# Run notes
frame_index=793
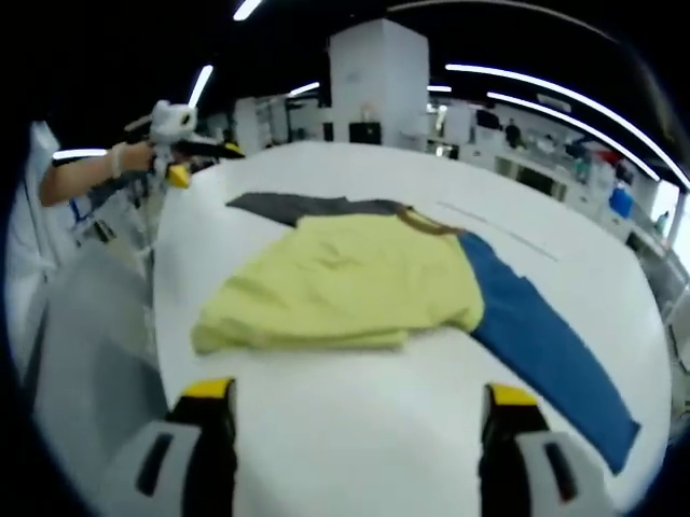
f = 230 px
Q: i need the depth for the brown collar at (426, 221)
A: 383 mm
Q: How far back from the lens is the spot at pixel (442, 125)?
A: 1984 mm
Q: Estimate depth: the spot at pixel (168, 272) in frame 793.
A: 303 mm
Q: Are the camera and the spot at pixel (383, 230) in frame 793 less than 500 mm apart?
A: yep
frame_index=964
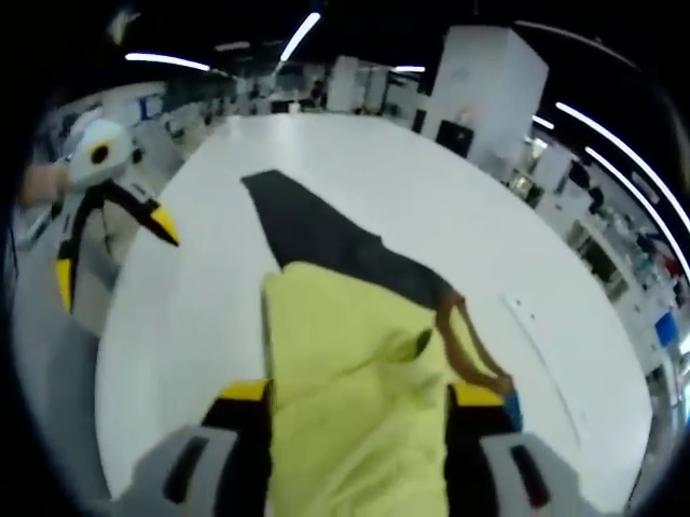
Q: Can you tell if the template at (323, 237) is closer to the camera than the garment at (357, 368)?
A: nope
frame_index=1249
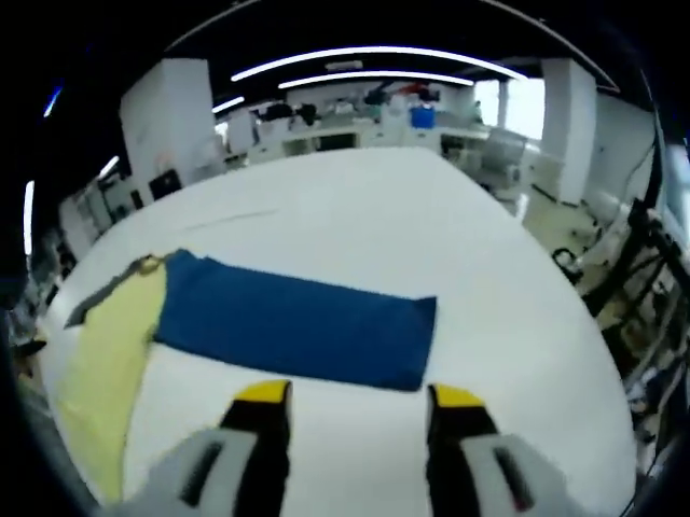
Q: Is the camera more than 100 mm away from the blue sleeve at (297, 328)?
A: yep
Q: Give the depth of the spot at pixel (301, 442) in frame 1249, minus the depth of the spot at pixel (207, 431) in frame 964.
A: 69 mm
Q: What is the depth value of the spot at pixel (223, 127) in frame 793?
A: 3971 mm
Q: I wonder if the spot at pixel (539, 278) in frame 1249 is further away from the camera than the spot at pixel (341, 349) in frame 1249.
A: yep
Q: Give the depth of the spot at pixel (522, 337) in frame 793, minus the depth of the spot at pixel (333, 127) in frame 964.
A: -717 mm
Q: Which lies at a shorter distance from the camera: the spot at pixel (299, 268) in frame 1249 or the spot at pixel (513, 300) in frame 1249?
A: the spot at pixel (513, 300) in frame 1249
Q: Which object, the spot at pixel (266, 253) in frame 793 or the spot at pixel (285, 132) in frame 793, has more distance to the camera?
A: the spot at pixel (285, 132) in frame 793
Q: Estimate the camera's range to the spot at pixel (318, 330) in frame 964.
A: 209 mm
